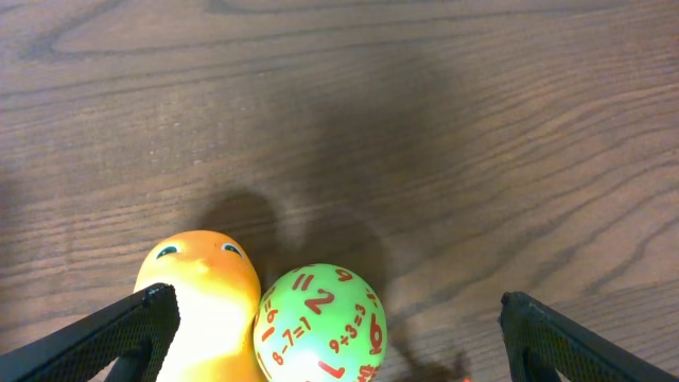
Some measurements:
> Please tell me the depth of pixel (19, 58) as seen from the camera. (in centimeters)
Maybe 25.2 cm.
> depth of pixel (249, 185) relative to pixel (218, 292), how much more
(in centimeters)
Roughly 7.4 cm.
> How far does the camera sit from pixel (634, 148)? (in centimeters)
Its depth is about 23.2 cm.
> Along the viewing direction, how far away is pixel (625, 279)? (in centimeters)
It's 21.1 cm away.
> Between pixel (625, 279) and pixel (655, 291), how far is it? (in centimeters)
Somewhere around 1.8 cm.
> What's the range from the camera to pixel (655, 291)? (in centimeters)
The camera is 20.9 cm from pixel (655, 291).
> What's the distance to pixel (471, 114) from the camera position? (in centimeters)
Maybe 23.9 cm.
